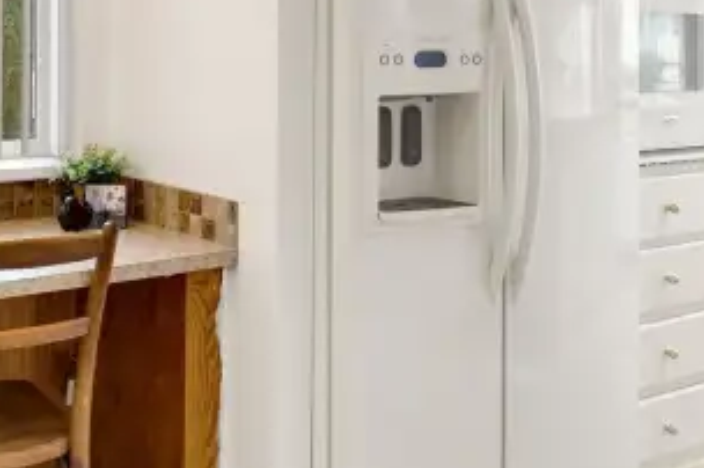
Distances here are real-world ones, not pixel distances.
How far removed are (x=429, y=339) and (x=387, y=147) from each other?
441 millimetres

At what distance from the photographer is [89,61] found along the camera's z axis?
2975mm

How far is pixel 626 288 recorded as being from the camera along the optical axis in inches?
118

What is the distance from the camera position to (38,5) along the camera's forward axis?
2936 millimetres

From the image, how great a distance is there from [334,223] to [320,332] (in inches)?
9.4

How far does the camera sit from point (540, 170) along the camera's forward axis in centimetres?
263

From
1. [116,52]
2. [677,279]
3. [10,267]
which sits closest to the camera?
[10,267]

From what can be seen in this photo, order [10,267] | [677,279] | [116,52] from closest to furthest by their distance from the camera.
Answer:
[10,267]
[116,52]
[677,279]

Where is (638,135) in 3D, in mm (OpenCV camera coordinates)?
(729, -257, 3044)

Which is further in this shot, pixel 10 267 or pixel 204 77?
pixel 204 77

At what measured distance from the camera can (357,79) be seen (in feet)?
7.85

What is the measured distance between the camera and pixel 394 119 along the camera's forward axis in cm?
262

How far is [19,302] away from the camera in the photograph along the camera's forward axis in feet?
9.38

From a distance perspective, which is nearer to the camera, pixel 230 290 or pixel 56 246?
pixel 56 246

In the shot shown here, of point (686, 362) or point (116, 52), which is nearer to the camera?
point (116, 52)

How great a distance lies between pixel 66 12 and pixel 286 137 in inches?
36.3

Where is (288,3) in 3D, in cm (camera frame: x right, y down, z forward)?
(-13, -48, 236)

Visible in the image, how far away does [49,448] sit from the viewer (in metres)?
2.23

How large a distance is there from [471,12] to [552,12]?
26cm

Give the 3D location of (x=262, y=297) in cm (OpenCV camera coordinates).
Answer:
(-19, 14, 246)

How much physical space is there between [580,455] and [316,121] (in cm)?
110

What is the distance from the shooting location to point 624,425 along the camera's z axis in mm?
3029

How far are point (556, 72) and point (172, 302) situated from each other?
104cm
